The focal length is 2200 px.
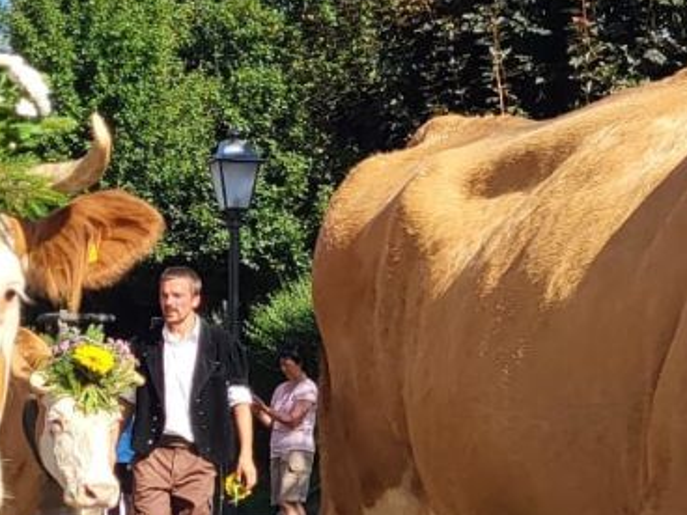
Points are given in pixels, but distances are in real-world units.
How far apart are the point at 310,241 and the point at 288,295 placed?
228 inches

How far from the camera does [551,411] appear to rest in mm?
4430

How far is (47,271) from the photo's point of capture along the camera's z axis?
5.23 m

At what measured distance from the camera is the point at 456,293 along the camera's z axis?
5.06 m

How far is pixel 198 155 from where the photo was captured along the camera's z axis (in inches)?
1569

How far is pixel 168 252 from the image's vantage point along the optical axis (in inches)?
1478

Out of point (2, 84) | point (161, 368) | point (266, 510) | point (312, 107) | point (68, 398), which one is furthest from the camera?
point (266, 510)

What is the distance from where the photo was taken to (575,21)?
54.5 ft

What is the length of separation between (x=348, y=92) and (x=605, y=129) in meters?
14.2

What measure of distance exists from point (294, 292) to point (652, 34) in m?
14.1

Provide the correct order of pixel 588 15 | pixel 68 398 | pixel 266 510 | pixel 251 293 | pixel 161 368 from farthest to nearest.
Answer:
pixel 251 293 → pixel 266 510 → pixel 588 15 → pixel 161 368 → pixel 68 398

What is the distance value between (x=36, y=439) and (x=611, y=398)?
5592 millimetres

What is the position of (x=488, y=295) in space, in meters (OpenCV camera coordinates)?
(0.32, 0.08, 4.84)

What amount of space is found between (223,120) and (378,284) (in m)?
34.5

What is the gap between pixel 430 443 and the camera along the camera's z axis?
5072 millimetres

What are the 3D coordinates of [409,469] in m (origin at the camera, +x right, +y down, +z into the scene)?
(0.17, 0.54, 5.60)

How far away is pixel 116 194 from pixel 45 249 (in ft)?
0.68

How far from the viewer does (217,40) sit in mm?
45962

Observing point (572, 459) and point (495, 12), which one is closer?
point (572, 459)

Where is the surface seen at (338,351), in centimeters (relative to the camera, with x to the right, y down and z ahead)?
(-1, 26, 604)

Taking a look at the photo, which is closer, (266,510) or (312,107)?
(312,107)

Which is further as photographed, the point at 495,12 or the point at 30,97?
the point at 495,12

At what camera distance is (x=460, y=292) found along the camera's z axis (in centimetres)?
504
